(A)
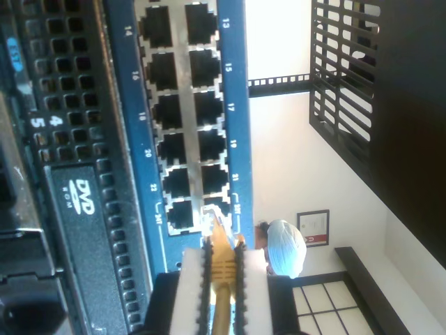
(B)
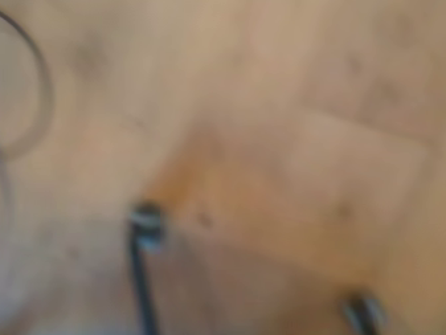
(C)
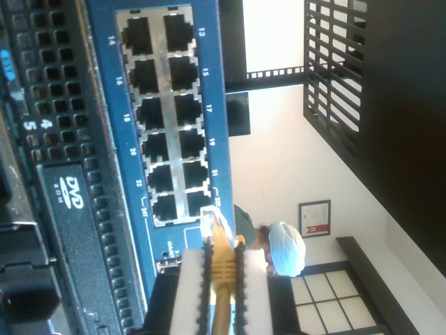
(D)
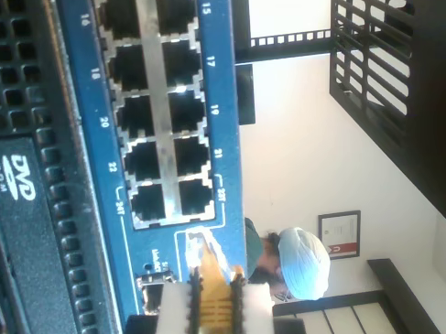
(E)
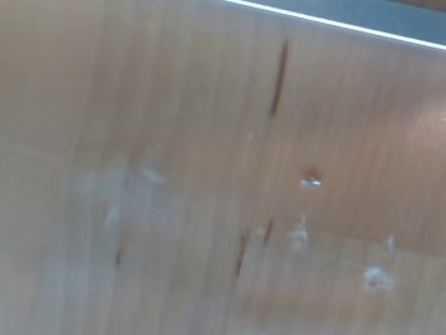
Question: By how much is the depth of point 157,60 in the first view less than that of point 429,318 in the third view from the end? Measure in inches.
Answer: 123.5 inches

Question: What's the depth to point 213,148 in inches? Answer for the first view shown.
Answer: about 6.2 inches

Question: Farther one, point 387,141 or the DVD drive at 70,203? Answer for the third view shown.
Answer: point 387,141

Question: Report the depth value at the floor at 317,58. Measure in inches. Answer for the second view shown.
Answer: about 11.8 inches

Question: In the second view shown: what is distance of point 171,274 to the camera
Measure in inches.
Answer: about 13.0 inches

